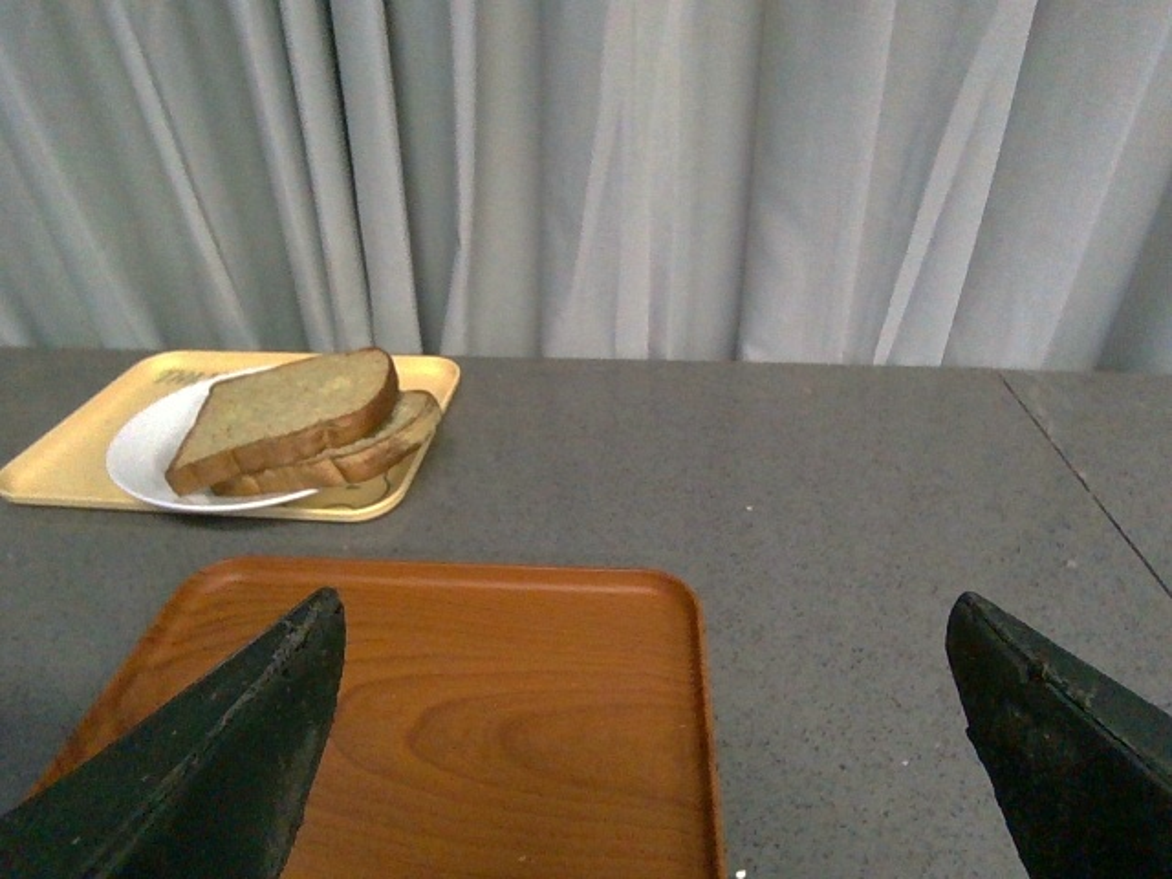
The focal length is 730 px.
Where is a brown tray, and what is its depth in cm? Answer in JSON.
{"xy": [59, 471], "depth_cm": 55.4}
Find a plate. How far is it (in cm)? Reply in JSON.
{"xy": [140, 453], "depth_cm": 53.9}
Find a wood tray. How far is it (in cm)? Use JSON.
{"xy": [522, 731], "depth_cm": 35.7}
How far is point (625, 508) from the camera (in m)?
0.506
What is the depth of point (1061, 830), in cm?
7.9
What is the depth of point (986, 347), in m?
0.642
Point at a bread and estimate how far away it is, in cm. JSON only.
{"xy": [266, 420], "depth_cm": 47.9}
